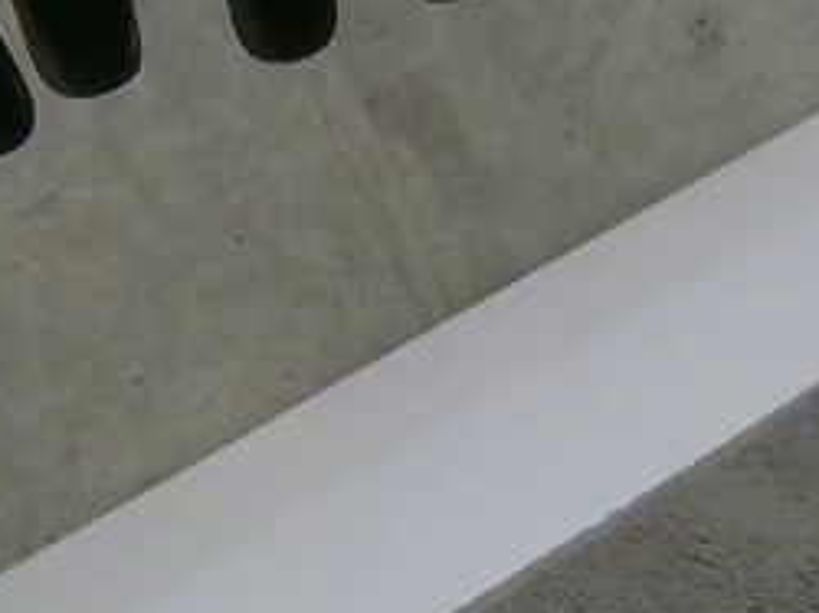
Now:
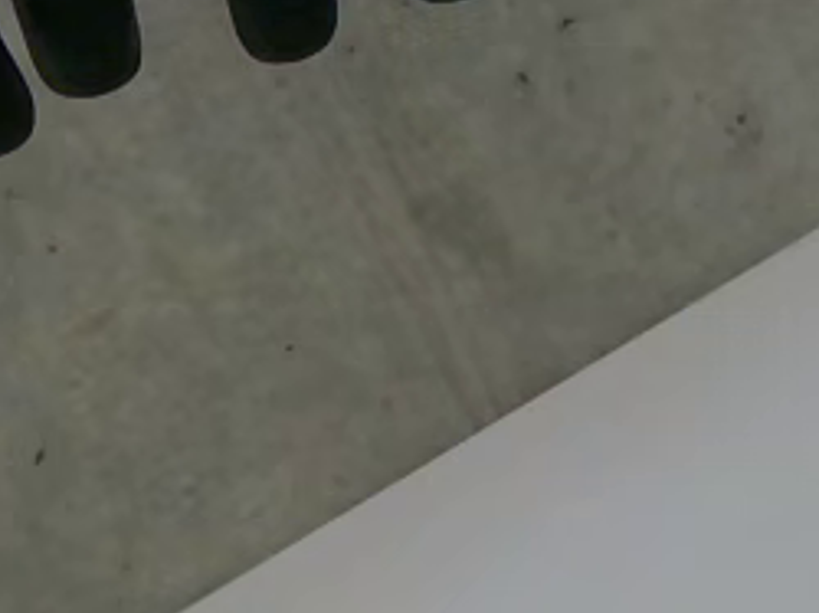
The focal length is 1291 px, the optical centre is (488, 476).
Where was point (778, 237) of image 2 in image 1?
[736, 144]
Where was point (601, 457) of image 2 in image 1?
[550, 351]
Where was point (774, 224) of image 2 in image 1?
[734, 131]
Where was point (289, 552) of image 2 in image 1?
[236, 445]
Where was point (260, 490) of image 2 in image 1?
[207, 382]
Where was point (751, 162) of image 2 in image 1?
[712, 66]
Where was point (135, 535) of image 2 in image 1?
[79, 424]
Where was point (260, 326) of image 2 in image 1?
[209, 214]
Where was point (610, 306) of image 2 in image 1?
[566, 208]
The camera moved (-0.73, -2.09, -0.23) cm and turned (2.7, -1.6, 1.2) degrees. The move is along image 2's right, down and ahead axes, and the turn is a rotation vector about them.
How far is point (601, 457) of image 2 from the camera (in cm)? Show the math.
In image 1: (550, 351)
Lens distortion: small
With the camera's turn undone = (550, 351) rotated by (-2.7, 1.6, -1.2) degrees = (584, 410)
Parallax in y = 410 − 457 = -47 px
Pixels from centre = 410 − 476 = -66 px
Depth = (focal length × move down − pixels from centre × move ahead) ÷ parallax = (1291 × (-2.09) − (-66) × (-0.23)) ÷ (-47) = (-2698.19 − 15.18) ÷ (-47) = -2713.37 ÷ (-47) = 57.7 cm
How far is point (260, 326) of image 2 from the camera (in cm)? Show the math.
In image 1: (209, 214)
Lens distortion: small
With the camera's turn undone = (209, 214) rotated by (-2.7, 1.6, -1.2) degrees = (244, 283)
Parallax in y = 283 − 326 = -43 px
Pixels from centre = 283 − 476 = -193 px
Depth = (focal length × move down − pixels from centre × move ahead) ÷ parallax = (1291 × (-2.09) − (-193) × (-0.23)) ÷ (-43) = (-2698.19 − 44.39) ÷ (-43) = -2742.58 ÷ (-43) = 63.8 cm
